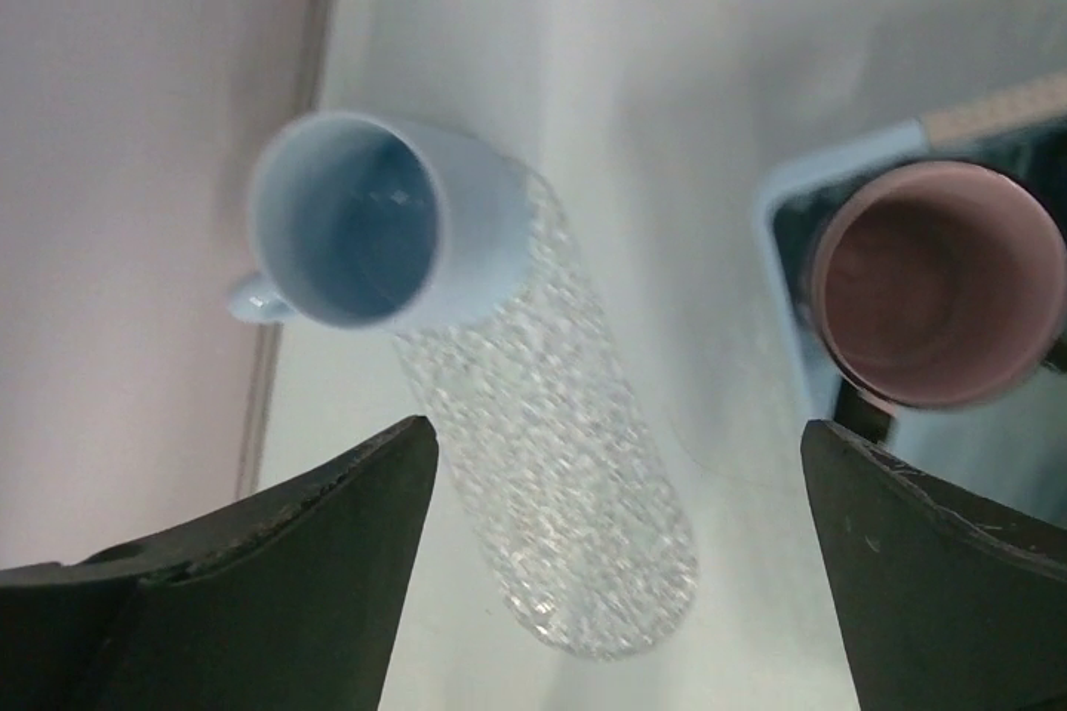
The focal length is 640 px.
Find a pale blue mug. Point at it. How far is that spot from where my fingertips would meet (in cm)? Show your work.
Where the fingertips would meet: at (617, 438), depth ≈ 14.9 cm
Pale blue mug: at (390, 214), depth ≈ 34.2 cm
Ahead = object depth - fingertip depth = 34.2 - 14.9 = 19.3 cm
Right of the fingertips ≈ -12.4 cm
Down from the fingertips ≈ -9.6 cm
Straight-line distance = √(ahead² + right² + down²) = √(19.3² + (-12.4)² + (-9.6)²) = 24.9 cm
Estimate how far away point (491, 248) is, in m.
0.29
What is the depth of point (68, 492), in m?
0.32
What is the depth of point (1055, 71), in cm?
28.5
